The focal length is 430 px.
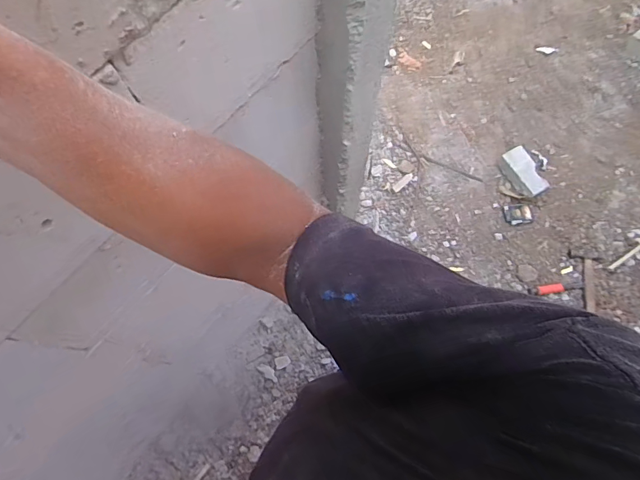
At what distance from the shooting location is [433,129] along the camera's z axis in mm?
1706

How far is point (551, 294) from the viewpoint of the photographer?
4.787ft

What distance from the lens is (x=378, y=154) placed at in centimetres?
164.0

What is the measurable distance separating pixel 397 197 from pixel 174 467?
1.170m

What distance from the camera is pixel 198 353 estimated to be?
1.404m

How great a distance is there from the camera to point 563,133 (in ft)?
5.335

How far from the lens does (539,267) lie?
150.3cm

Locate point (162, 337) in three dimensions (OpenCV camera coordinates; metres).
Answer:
(-0.504, 0.313, 1.381)

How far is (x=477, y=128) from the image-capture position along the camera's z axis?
166.7cm

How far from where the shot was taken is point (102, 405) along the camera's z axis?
135.6 cm

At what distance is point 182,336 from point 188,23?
1137 mm

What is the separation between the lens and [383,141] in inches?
65.04

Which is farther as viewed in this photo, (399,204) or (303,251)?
(399,204)

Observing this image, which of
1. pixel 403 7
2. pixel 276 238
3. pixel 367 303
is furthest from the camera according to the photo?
pixel 403 7

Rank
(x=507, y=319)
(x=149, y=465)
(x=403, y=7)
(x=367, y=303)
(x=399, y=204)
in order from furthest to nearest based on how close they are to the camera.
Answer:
(x=403, y=7) → (x=399, y=204) → (x=149, y=465) → (x=367, y=303) → (x=507, y=319)

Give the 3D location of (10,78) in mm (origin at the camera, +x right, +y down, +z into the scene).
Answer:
(-122, -64, 170)

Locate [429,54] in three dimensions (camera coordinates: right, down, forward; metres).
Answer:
(0.450, -0.766, 1.781)

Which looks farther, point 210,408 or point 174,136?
point 210,408

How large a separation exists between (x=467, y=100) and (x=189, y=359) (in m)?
1.409

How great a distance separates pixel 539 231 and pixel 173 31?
145.8 centimetres

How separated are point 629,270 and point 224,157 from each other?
163.2 centimetres

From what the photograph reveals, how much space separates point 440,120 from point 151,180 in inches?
64.83

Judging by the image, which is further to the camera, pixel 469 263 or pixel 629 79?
pixel 629 79
